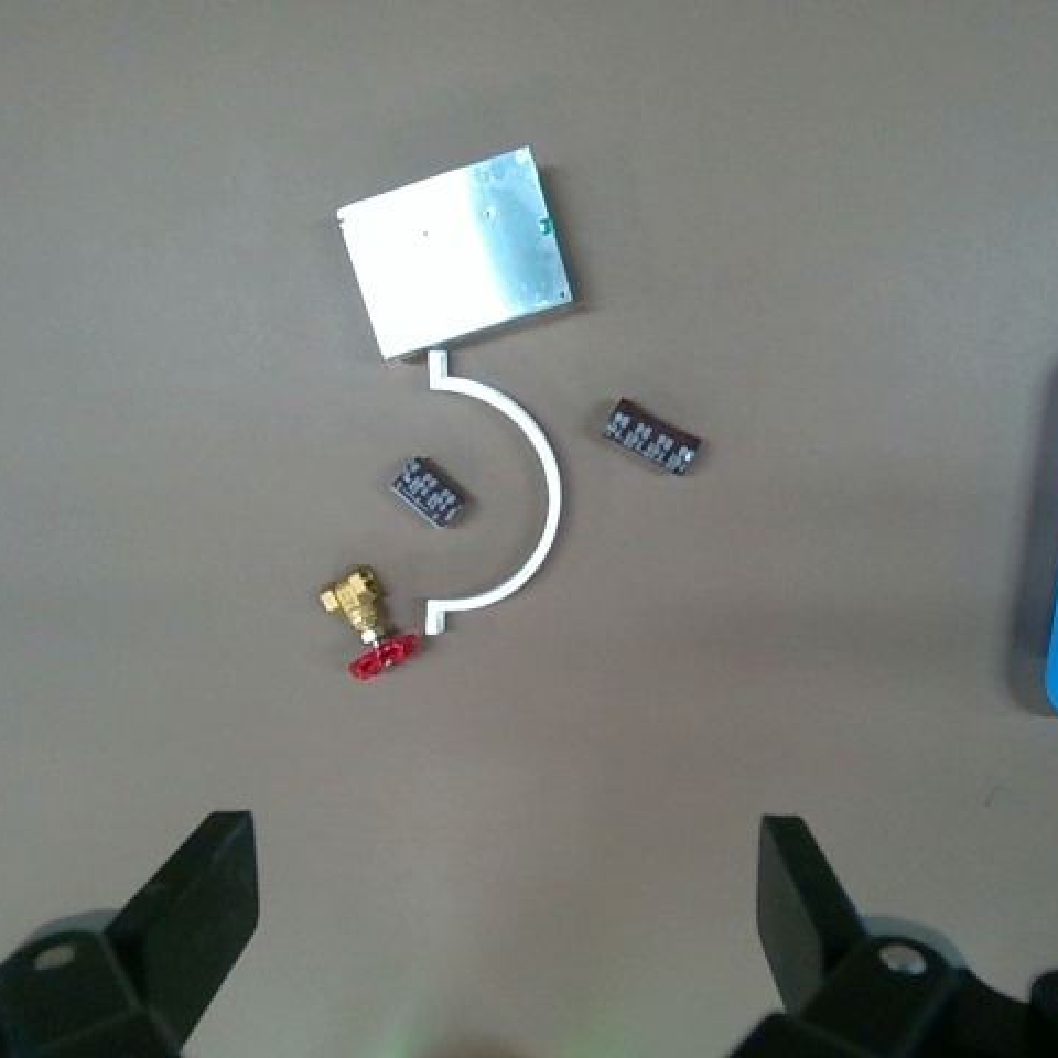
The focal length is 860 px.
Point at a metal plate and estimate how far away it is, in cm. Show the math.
Pixel: (452, 252)
Opposite edges: (359, 286), (552, 223)
Size in the image = √((552 − 359)² + (286 − 223)²) = 203 px
Actual size ≈ 13.0 cm
Depth = focal length × actual size / size in the image = 860 × 13.0 / 203 = 55.1 cm
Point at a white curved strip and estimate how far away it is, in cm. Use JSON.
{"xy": [444, 384], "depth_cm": 57.3}
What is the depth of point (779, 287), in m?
0.574
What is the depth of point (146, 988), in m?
0.113
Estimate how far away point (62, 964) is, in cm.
10.3
